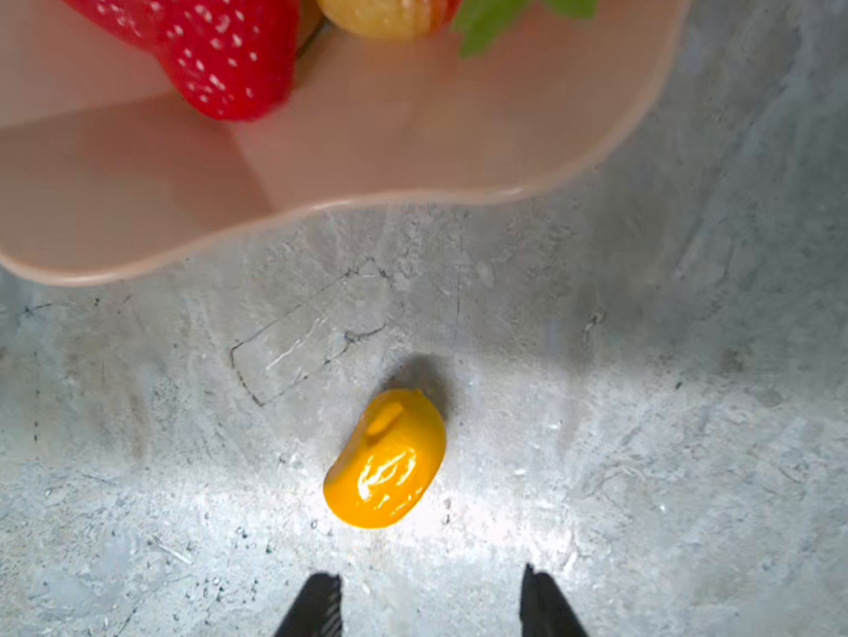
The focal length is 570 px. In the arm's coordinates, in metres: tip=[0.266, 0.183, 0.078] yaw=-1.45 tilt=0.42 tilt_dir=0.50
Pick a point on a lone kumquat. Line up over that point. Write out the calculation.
Lone kumquat: pixel (387, 460)
Spot straight below the gripper: (460, 442)
Error right in the picture ≈ -0.017 m
Error up in the picture ≈ 0.002 m
Picture right, in the arm's axes = (cos(yaw), sin(yaw)) = (cos(-1.45), sin(-1.45)) = (0.121, -0.993)
Picture up, in the arm's axes = (-sin(yaw), cos(yaw)) = (0.993, 0.121)
Move = error right × picture right + error up × picture up = -0.017 × (0.121, -0.993) + 0.002 × (0.993, 0.121) = (0.000, 0.017) m
Goal = tip + move = (0.266, 0.183) + (0.000, 0.017) = (0.266, 0.200) m
Length of the move = √(0.000² + 0.017²) = 0.017 m
Lined up before moving (within 0.02 m)? 0.017 < 0.02, so yes
